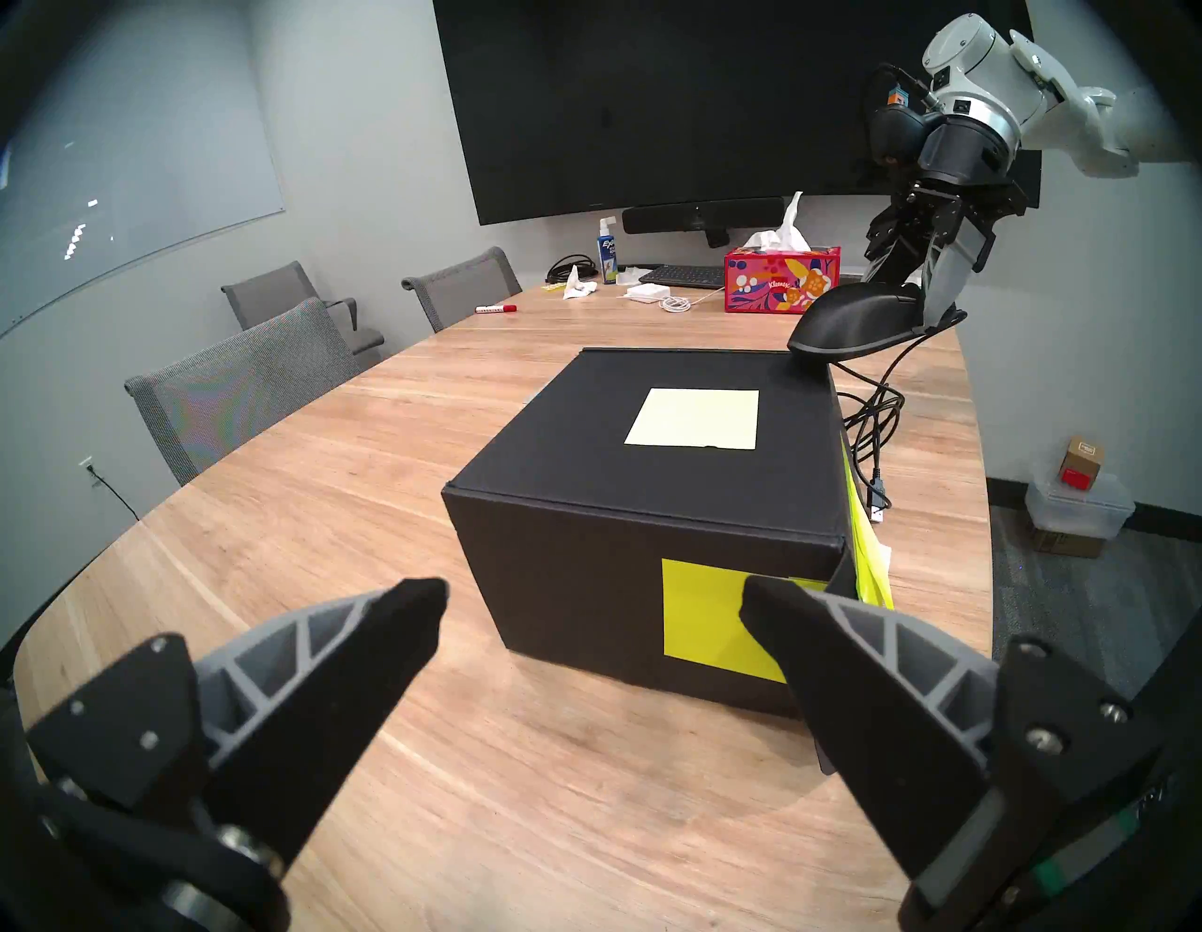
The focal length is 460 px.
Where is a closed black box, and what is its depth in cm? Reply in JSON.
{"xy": [650, 493], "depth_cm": 23.2}
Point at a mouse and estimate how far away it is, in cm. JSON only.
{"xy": [852, 322], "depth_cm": 29.6}
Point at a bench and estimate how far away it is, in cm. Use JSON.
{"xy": [324, 520], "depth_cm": 52.0}
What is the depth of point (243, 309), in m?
1.968
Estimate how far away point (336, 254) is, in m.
2.174
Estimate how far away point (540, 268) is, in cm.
170.8
